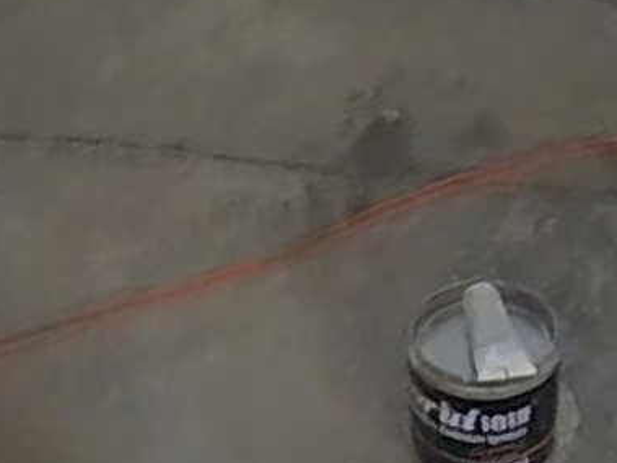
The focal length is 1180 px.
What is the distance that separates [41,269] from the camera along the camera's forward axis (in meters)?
1.668

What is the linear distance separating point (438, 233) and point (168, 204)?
375 millimetres

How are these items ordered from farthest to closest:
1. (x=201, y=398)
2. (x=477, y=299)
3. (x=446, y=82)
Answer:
(x=446, y=82) > (x=201, y=398) > (x=477, y=299)

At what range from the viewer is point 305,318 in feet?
4.513

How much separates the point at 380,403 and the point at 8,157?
68.1 centimetres

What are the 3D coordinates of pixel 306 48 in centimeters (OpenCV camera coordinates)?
(-0.2, -27.4, 176.8)

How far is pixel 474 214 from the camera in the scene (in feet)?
4.684

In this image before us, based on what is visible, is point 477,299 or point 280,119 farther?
point 280,119

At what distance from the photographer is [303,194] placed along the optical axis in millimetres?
1555

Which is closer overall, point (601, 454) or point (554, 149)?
point (601, 454)

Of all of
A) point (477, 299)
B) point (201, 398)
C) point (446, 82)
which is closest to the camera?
point (477, 299)

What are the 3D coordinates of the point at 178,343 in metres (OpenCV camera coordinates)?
(-0.152, 0.131, 1.395)

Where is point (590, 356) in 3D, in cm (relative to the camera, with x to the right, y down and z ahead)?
(31.2, 13.8, 128.2)

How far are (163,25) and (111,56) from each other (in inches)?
3.78

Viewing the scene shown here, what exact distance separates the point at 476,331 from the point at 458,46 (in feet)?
2.119

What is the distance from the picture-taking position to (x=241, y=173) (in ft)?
5.141

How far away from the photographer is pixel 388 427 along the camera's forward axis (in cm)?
124.6

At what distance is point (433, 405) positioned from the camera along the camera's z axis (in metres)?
1.116

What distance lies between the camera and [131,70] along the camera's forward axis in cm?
174.4

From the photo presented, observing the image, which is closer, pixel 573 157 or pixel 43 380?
pixel 43 380

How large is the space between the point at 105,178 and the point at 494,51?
56.1cm

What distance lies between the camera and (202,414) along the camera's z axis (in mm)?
1247

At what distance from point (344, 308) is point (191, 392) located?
0.203 meters
